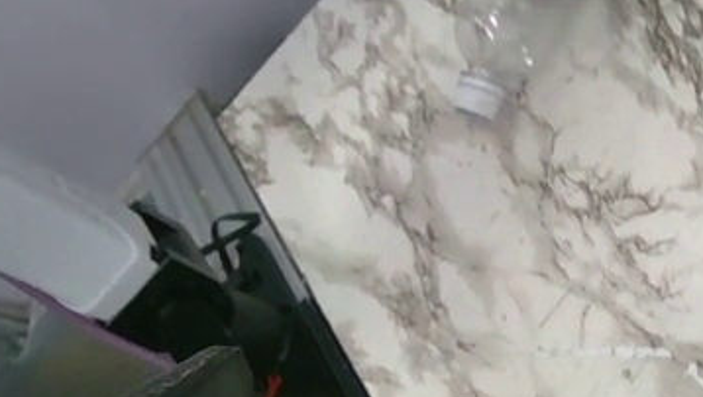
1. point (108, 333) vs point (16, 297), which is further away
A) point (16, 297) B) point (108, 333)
A)
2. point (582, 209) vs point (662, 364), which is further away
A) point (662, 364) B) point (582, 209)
B)
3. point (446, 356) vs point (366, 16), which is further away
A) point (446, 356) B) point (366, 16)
B)
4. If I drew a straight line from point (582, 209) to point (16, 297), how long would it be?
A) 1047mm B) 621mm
B)
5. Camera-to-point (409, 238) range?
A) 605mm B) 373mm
A)
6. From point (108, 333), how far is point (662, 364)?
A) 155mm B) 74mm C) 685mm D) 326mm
D)
